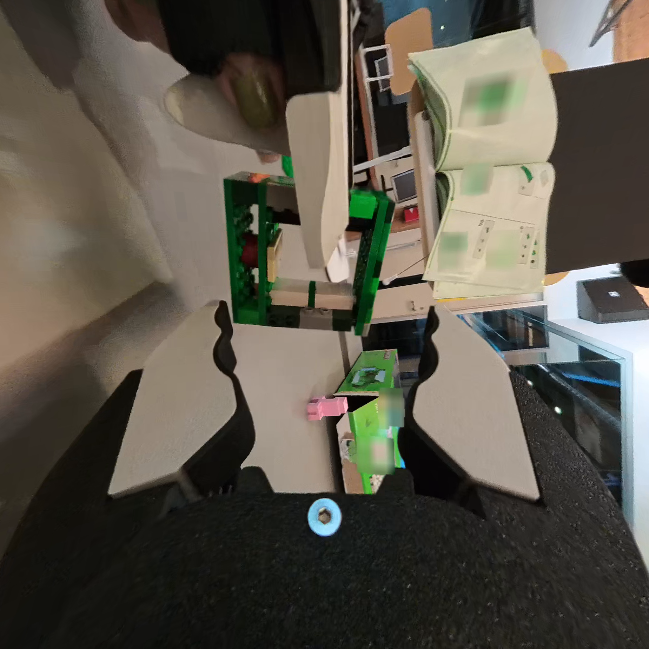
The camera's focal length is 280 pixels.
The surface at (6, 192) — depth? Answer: Roughly 8.8 cm.
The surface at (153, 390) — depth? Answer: Roughly 7.9 cm.
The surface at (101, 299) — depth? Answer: Roughly 11.2 cm.
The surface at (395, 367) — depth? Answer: Roughly 51.2 cm.
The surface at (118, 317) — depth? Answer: Roughly 11.7 cm.
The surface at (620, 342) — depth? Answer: Roughly 234.5 cm.
